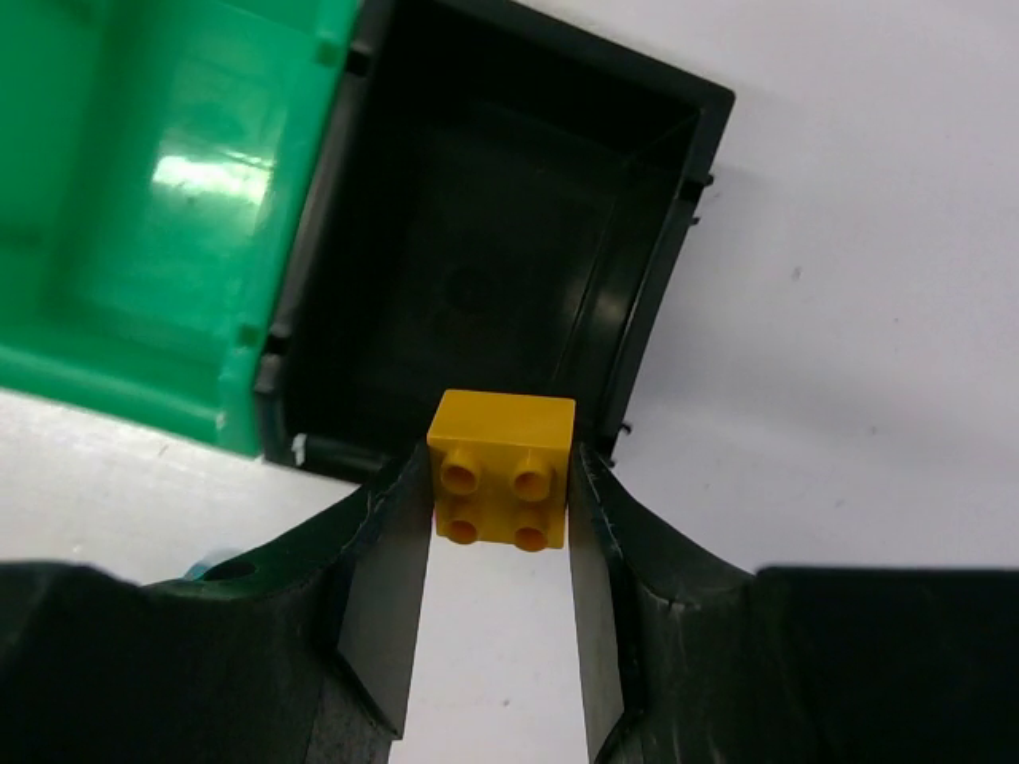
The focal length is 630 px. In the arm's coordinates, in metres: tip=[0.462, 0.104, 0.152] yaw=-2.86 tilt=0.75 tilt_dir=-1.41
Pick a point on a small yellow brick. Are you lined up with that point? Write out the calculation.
Small yellow brick: at (502, 470)
Spot straight below the gripper: (500, 456)
Gap right in the image ≈ -0.001 m
Gap up in the image ≈ 0.000 m
Image right, in the arm's axes = (cos(yaw), sin(yaw)) = (cos(-2.86), sin(-2.86)) = (-0.961, -0.278)
Image up, in the arm's axes = (-sin(yaw), cos(yaw)) = (0.278, -0.961)
Move = gap right × image right + gap up × image up = -0.001 × (-0.961, -0.278) + 0.000 × (0.278, -0.961) = (0.001, 0.000) m
Target = tip + move = (0.462, 0.104) + (0.001, 0.000) = (0.463, 0.104) m
Length of the move = √(0.001² + 0.000²) = 0.001 m
Lined up (within 0.02 m)? 0.001 < 0.02, so yes
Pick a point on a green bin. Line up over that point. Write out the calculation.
Green bin: at (144, 207)
Spot straight below the gripper: (500, 456)
Gap right in the image ≈ -0.139 m
Gap up in the image ≈ 0.076 m
Image right, in the arm's axes = (cos(yaw), sin(yaw)) = (cos(-2.86), sin(-2.86)) = (-0.961, -0.278)
Image up, in the arm's axes = (-sin(yaw), cos(yaw)) = (0.278, -0.961)
Move = gap right × image right + gap up × image up = -0.139 × (-0.961, -0.278) + 0.076 × (0.278, -0.961) = (0.155, -0.034) m
Target = tip + move = (0.462, 0.104) + (0.155, -0.034) = (0.617, 0.070) m
Length of the move = √(0.155² + (-0.034)²) = 0.159 m
Already lined up (within 0.02 m)? 0.159 ≥ 0.02, so no
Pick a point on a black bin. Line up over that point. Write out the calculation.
Black bin: at (494, 271)
Spot straight below the gripper: (500, 456)
Gap right in the image ≈ 0.005 m
Gap up in the image ≈ 0.049 m
Image right, in the arm's axes = (cos(yaw), sin(yaw)) = (cos(-2.86), sin(-2.86)) = (-0.961, -0.278)
Image up, in the arm's axes = (-sin(yaw), cos(yaw)) = (0.278, -0.961)
Move = gap right × image right + gap up × image up = 0.005 × (-0.961, -0.278) + 0.049 × (0.278, -0.961) = (0.009, -0.048) m
Target = tip + move = (0.462, 0.104) + (0.009, -0.048) = (0.471, 0.056) m
Length of the move = √(0.009² + (-0.048)²) = 0.049 m
Already lined up (within 0.02 m)? 0.049 ≥ 0.02, so no
